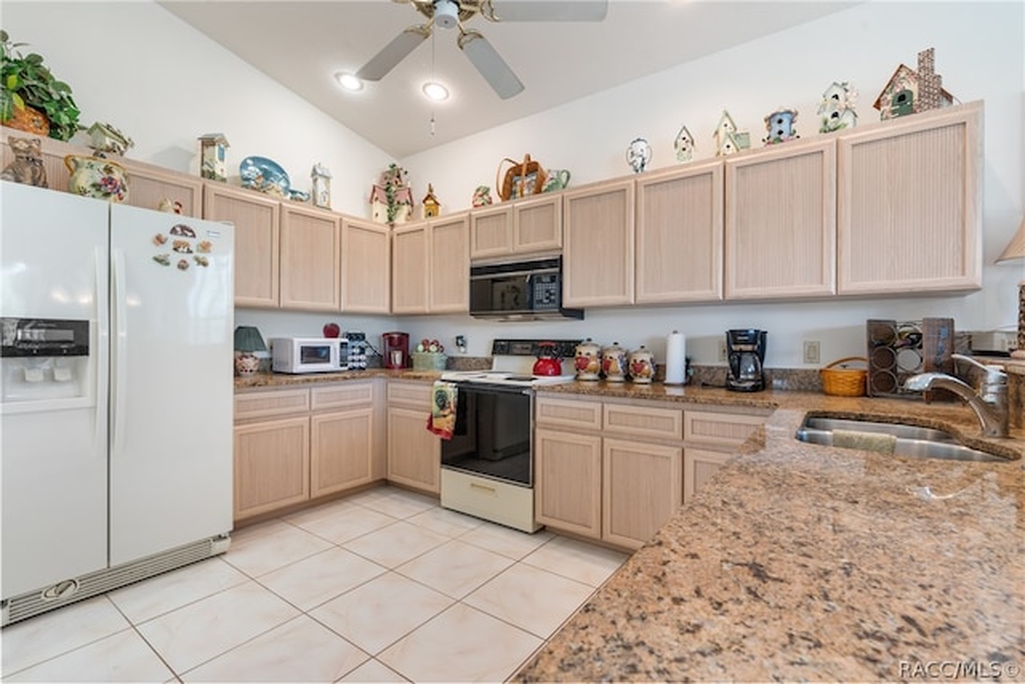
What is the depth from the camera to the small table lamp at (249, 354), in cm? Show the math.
Edge pixels: (251, 325), (251, 375)
Physical span parallel to the image plane ≈ 34.5 cm
Span in the image = 375 - 325 = 50 px
Focal length ≈ 440 px
Distance from the camera = focal length * physical span / span in the image = 440 * 34.5 / 50 = 303.6 cm
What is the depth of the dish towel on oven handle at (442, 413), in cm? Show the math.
Edge pixels: (448, 381), (439, 438)
Physical span parallel to the image plane ≈ 37.7 cm
Span in the image = sqrt((448 - 439)^2 + (438 - 381)^2) = 58 px
Distance from the camera = focal length * physical span / span in the image = 440 * 37.7 / 58 = 286.0 cm
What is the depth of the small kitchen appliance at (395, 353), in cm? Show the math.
Edge pixels: (395, 331), (395, 370)
Physical span parallel to the image plane ≈ 35.0 cm
Span in the image = 370 - 331 = 39 px
Distance from the camera = focal length * physical span / span in the image = 440 * 35.0 / 39 = 394.9 cm
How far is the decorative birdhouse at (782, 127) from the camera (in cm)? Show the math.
Edge pixels: (780, 110), (780, 142)
Physical span parallel to the image plane ≈ 16.9 cm
Span in the image = 142 - 110 = 32 px
Distance from the camera = focal length * physical span / span in the image = 440 * 16.9 / 32 = 232.4 cm
